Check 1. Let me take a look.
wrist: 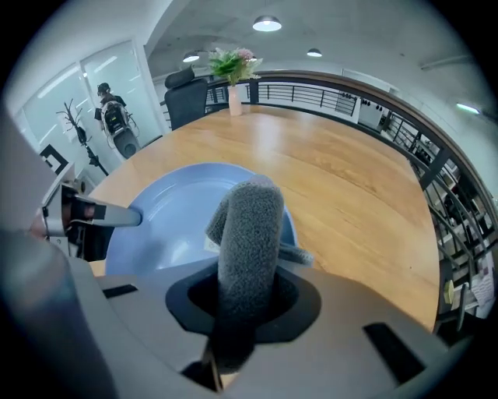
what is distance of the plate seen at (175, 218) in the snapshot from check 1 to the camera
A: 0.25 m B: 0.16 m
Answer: B
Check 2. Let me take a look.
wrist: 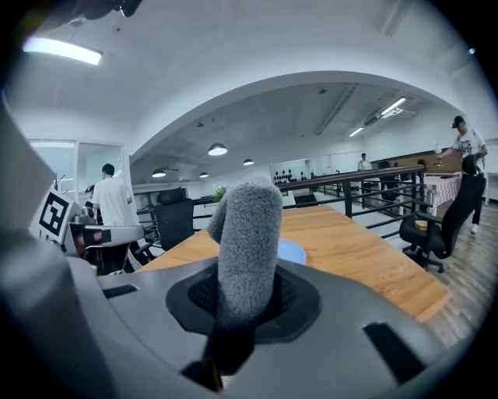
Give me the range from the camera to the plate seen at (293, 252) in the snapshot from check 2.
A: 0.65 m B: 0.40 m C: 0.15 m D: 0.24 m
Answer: B
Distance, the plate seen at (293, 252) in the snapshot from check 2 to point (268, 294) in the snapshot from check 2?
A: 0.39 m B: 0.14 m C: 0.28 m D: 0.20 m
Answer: A
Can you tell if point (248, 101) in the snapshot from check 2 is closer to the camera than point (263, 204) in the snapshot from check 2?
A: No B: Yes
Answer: A
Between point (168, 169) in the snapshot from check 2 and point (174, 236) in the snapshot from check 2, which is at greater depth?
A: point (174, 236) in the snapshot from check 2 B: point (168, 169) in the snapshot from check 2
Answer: B
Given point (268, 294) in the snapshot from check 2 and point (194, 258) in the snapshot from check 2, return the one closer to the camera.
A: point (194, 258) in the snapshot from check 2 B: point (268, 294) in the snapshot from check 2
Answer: B
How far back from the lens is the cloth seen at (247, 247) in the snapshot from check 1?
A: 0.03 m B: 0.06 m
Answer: B
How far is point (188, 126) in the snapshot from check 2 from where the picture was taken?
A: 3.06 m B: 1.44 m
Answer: A
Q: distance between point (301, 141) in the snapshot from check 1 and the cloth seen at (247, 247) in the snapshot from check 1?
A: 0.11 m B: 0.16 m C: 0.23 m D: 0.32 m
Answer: D
